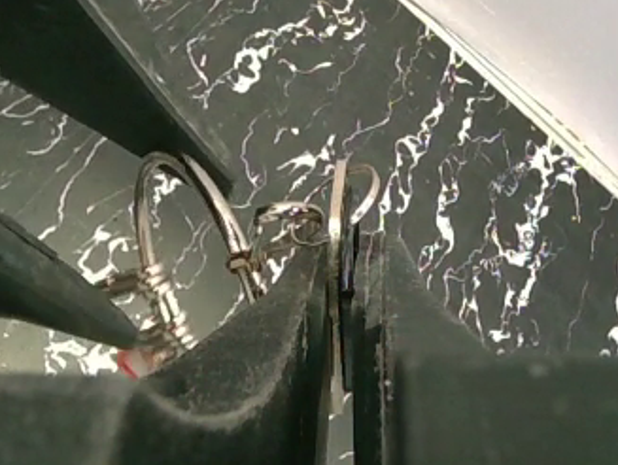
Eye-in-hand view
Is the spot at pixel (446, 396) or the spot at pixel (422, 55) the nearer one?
From the camera's viewpoint, the closer of the spot at pixel (446, 396) and the spot at pixel (422, 55) is the spot at pixel (446, 396).

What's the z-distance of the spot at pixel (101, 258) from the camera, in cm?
Looking through the camera, the spot at pixel (101, 258) is about 51.0 cm away.

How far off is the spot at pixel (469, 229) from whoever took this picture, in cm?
The distance from the camera to the spot at pixel (469, 229) is 65.8 cm.

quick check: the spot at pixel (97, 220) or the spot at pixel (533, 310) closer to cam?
The nearer to the camera, of the spot at pixel (97, 220) and the spot at pixel (533, 310), is the spot at pixel (97, 220).

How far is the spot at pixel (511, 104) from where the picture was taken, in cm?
The estimated depth of the spot at pixel (511, 104) from the camera is 72.8 cm.

